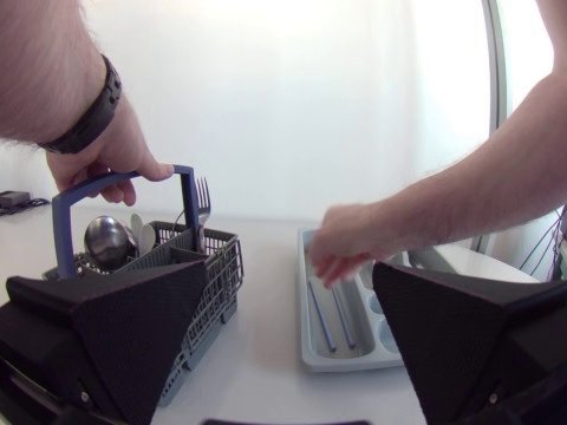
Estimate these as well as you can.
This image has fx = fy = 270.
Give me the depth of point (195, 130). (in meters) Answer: 0.754 m
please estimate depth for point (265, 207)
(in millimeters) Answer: 819 mm
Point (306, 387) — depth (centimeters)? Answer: 24.5 cm
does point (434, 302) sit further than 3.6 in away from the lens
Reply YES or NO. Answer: NO
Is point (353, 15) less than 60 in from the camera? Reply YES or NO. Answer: YES
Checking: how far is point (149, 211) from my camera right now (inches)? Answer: 32.5 in
